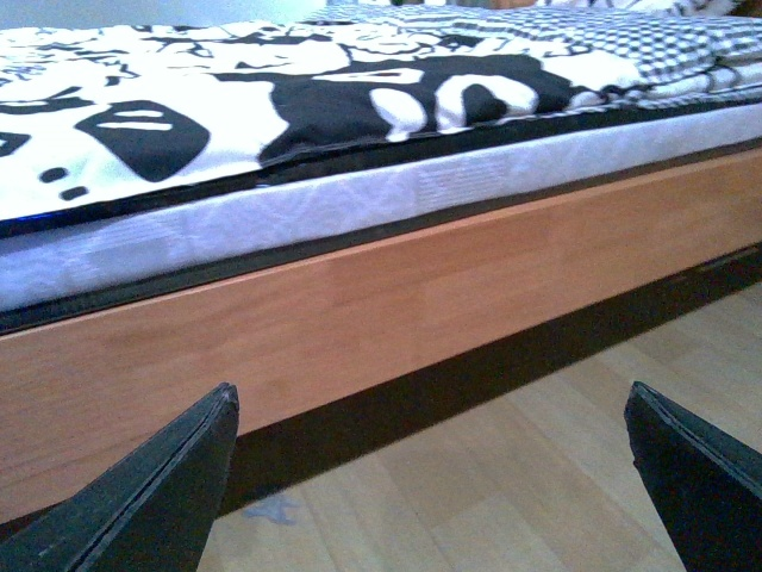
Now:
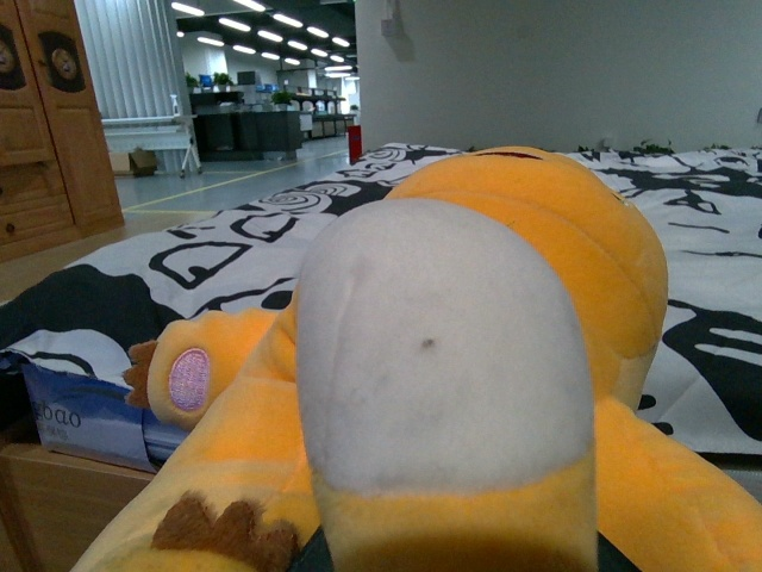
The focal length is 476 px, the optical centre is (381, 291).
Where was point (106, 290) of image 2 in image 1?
out of view
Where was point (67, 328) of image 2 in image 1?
out of view
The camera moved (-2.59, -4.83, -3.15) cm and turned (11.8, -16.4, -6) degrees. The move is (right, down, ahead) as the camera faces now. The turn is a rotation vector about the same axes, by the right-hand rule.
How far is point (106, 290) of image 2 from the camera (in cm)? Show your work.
Same point in image 1: out of view, so can't triangulate
Depth by eye: about 38.9 cm
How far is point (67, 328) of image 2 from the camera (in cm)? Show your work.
Same point in image 1: out of view, so can't triangulate
Depth by eye: about 34.3 cm
